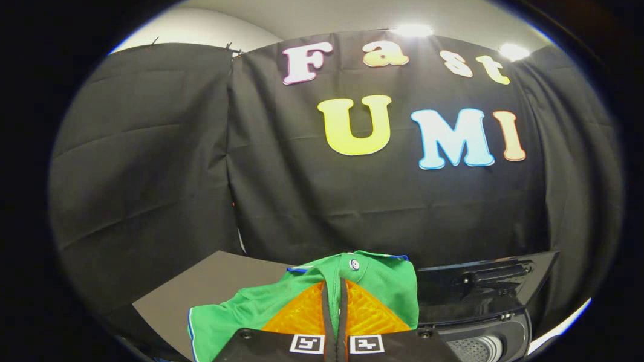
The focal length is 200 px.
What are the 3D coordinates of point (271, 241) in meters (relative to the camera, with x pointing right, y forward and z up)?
(-0.253, 0.900, -0.330)

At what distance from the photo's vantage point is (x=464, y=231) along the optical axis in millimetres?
702

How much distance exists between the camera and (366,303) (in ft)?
0.29

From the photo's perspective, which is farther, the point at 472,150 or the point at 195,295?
the point at 472,150

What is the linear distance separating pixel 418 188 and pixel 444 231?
0.833 feet

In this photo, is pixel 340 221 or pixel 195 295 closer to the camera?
pixel 195 295

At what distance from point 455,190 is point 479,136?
321 mm

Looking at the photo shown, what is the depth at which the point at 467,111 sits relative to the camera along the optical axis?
0.68m

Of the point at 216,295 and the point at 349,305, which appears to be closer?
the point at 349,305

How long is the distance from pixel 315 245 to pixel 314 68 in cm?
102.9

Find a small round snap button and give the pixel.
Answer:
(354, 264)

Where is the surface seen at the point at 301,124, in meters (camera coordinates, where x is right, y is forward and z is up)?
(-0.098, 0.883, 0.304)

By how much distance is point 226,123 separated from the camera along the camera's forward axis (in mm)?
837

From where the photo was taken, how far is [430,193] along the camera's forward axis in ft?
2.47

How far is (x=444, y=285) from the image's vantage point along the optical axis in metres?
0.25

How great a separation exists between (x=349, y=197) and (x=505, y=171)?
2.575 ft

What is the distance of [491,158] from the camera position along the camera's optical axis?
0.65 meters

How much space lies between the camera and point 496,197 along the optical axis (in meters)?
0.65

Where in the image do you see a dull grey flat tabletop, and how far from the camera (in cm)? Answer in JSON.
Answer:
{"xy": [213, 286], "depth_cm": 27.1}
